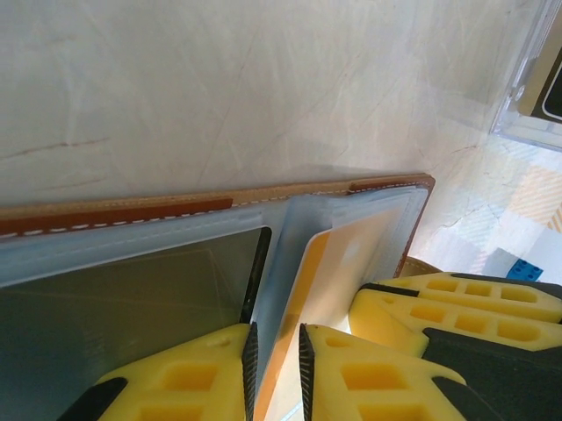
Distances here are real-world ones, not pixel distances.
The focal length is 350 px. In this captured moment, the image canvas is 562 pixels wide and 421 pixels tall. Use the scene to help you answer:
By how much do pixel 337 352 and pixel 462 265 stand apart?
23.5cm

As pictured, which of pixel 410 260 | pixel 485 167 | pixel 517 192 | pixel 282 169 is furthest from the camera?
pixel 517 192

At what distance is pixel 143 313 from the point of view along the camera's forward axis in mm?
67

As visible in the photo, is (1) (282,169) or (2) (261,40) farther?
(1) (282,169)

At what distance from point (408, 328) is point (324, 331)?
0.033 meters

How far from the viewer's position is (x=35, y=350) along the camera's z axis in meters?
0.056

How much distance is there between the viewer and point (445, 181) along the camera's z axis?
0.157 m

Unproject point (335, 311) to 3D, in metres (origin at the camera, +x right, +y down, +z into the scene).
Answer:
(0.021, 0.035, 0.119)

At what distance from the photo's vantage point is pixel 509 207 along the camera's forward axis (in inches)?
10.96

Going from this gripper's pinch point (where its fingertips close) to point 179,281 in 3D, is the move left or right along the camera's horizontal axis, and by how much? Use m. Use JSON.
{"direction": "left", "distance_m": 0.020}

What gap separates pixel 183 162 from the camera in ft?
0.213

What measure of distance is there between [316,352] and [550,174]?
369 millimetres

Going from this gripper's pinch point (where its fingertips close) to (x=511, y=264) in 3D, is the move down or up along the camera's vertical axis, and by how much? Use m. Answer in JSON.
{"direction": "down", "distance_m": 0.038}

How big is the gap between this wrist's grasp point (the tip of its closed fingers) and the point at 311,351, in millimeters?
19

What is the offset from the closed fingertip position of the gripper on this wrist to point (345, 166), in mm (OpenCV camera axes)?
(19, -48, 7)

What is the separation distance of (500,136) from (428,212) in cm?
5.3

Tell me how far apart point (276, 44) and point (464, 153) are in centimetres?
12.6

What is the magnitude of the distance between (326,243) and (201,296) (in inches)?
1.28

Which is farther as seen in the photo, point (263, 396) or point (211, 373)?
point (263, 396)

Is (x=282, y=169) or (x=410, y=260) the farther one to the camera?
(x=410, y=260)

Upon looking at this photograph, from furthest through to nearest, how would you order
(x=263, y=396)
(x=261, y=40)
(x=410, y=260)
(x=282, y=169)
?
1. (x=410, y=260)
2. (x=263, y=396)
3. (x=282, y=169)
4. (x=261, y=40)

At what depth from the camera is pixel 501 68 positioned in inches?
5.44

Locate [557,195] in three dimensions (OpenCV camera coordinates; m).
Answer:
(0.359, -0.021, 0.435)

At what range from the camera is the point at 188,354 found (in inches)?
2.81

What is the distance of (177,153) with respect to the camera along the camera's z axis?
0.207 ft

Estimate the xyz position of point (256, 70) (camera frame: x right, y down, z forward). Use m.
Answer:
(-0.004, -0.027, 0.065)

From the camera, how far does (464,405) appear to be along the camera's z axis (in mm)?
54
